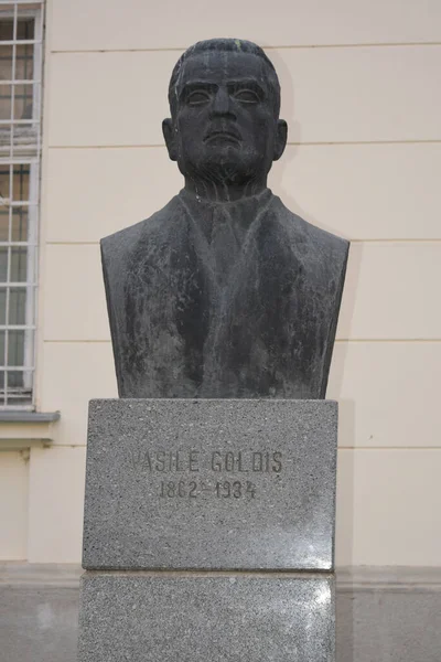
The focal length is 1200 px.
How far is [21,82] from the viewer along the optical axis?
635 centimetres

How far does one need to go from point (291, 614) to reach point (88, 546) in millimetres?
602

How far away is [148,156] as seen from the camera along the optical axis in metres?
6.14

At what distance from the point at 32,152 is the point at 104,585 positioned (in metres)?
3.44

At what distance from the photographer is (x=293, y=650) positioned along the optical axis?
3.33 m

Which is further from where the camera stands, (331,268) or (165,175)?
(165,175)

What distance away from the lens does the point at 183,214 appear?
3691 millimetres

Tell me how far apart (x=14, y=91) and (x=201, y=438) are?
3.60m

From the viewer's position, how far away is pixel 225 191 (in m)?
3.65

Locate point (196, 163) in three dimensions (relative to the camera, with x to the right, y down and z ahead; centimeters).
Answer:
(-7, -50, 357)

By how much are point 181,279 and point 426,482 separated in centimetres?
266

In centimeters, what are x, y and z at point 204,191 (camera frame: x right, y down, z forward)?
(-5, -43, 367)

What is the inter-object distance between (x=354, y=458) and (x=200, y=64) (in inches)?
111

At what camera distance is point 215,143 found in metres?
3.53

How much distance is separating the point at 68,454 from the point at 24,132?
5.66 ft

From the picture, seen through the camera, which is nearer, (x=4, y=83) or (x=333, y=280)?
(x=333, y=280)

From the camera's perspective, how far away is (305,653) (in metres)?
3.33

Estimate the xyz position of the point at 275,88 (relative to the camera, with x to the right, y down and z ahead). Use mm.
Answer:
(165, -733, 3643)

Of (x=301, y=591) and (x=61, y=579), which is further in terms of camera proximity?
(x=61, y=579)

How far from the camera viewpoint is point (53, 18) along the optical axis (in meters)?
6.25

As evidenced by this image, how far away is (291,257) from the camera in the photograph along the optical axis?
3615 mm
